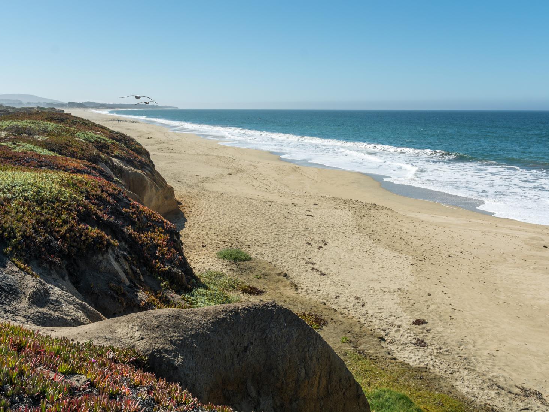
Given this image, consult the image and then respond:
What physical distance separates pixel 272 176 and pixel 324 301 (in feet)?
60.6

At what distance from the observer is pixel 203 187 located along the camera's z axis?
75.4ft

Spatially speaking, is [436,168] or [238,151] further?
[238,151]

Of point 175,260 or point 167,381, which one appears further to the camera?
point 175,260

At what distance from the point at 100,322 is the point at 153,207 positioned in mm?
11798

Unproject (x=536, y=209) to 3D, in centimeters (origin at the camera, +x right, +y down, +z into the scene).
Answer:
(1437, 20, 2161)

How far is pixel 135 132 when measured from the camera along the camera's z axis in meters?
55.0

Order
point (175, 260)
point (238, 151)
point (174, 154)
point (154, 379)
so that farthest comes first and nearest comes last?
point (238, 151), point (174, 154), point (175, 260), point (154, 379)

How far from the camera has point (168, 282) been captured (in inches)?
362

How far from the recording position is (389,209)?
68.1 ft

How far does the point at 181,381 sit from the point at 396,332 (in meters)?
6.74

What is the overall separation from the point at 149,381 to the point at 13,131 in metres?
17.6

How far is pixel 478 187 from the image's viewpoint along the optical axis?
27396mm

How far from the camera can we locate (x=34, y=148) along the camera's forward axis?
537 inches

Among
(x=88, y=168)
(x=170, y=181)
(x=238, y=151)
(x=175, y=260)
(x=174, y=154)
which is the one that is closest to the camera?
(x=175, y=260)

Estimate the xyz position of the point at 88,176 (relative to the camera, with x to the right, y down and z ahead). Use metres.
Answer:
(-5.06, -0.80, 11.10)

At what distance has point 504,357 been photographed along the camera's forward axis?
8.72 metres

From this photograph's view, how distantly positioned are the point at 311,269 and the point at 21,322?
29.8ft

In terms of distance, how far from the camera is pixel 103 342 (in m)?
4.16

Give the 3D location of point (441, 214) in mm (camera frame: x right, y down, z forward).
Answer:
(8775, 442, 20819)

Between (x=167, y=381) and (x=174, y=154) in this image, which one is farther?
(x=174, y=154)

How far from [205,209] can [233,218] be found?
2034mm

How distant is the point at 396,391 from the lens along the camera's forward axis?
7.00m
